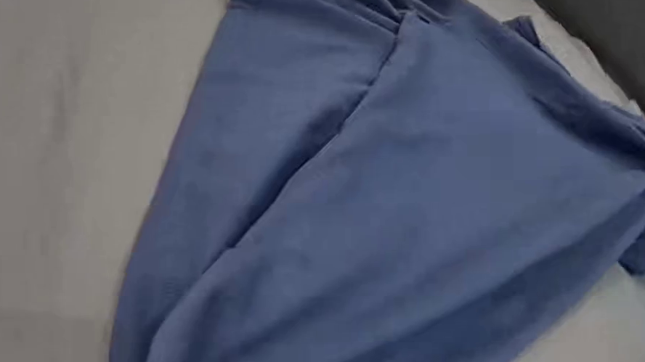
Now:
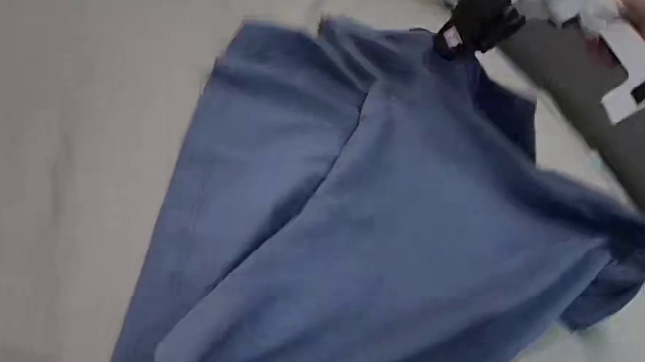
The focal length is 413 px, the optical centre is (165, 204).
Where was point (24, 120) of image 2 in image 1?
[26, 47]
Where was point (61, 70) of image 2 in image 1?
[67, 0]
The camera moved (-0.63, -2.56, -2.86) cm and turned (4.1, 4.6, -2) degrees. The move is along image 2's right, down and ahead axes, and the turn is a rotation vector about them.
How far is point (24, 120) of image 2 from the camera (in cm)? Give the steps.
Match in image 1: (26, 47)
Lens distortion: too large to triangulate
Depth ≈ 24.6 cm
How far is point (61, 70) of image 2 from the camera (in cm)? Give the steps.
Match in image 1: (67, 0)
Lens distortion: too large to triangulate
Depth ≈ 28.8 cm
